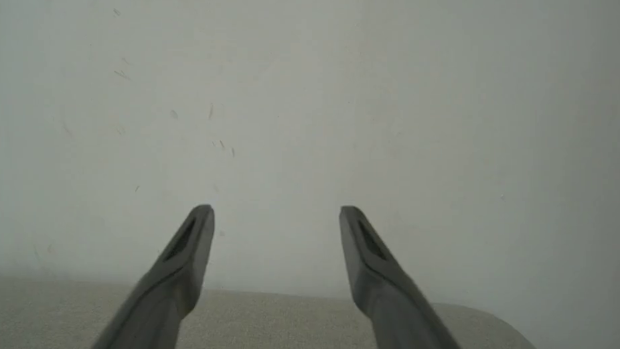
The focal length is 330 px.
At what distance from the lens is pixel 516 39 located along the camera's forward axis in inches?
19.81

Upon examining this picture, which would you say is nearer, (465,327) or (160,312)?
(160,312)

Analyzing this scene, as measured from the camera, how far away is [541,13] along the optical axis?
49.4 centimetres

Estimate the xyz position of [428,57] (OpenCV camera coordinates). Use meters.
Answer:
(0.175, -0.174, 0.508)

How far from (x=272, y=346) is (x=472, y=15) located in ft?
1.714

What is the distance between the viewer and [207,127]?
1.734 ft

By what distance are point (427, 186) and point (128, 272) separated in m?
0.563

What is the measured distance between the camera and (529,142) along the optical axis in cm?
53.9

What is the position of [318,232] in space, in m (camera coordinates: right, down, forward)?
(0.013, 0.100, 0.574)

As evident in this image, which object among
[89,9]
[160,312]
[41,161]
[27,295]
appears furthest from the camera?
[41,161]

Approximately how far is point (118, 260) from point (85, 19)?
42.6 centimetres

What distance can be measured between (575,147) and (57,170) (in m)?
0.863

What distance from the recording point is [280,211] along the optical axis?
565 mm

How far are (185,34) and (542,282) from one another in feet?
2.366

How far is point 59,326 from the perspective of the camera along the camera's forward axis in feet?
1.191

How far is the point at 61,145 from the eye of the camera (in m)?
0.531

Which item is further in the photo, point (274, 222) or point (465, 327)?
point (274, 222)

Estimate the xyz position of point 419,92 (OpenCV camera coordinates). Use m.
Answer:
(0.166, -0.126, 0.520)

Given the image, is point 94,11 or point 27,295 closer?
point 27,295

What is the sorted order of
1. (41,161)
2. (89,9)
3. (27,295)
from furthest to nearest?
(41,161) → (89,9) → (27,295)

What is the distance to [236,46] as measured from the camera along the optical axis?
0.499m

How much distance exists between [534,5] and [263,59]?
401mm

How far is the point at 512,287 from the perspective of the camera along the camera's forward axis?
1.956 feet
